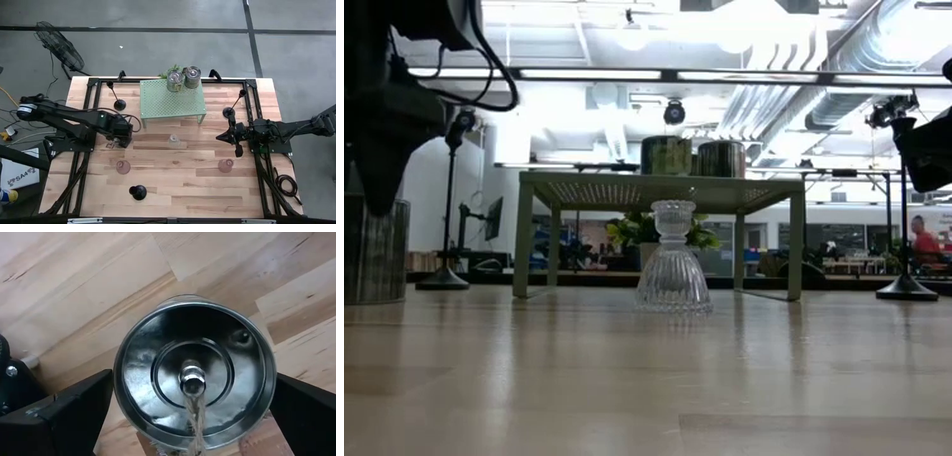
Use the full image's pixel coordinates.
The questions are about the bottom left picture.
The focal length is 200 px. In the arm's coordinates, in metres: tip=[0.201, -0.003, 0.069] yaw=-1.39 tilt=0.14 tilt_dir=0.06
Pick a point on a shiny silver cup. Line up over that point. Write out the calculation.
Shiny silver cup: pixel (194, 378)
Where the gripper would land: (186, 381)
Offset right in the image ≈ 0.000 m
Offset up in the image ≈ 0.011 m
Image right, in the arm's axes = (cos(yaw), sin(yaw)) = (cos(-1.39), sin(-1.39)) = (0.180, -0.984)
Image up, in the arm's axes = (-sin(yaw), cos(yaw)) = (0.984, 0.180)
Move = offset right * image right + offset up * image up = 0.000 * (0.180, -0.984) + 0.011 * (0.984, 0.180) = (0.011, 0.002) m
Goal = tip + move = (0.201, -0.003) + (0.011, 0.002) = (0.212, -0.001) m
Distance to move = sqrt(0.011^2 + 0.002^2) = 0.011 m
Lined up before moving (within 0.02 m)? 0.011 < 0.02, so yes
